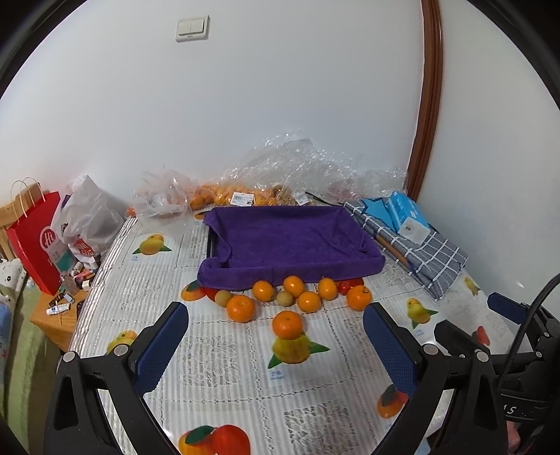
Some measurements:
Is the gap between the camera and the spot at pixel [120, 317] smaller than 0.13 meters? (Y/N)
N

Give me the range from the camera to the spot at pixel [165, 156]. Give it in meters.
About 0.528 meters from the camera.

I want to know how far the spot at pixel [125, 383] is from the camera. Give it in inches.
Close to 1.8 inches.

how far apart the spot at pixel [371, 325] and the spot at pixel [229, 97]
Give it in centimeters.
It comes to 60.0 centimeters.

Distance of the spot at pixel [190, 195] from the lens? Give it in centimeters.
Roughly 50.7 centimeters.

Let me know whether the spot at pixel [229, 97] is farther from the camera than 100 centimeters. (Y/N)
N

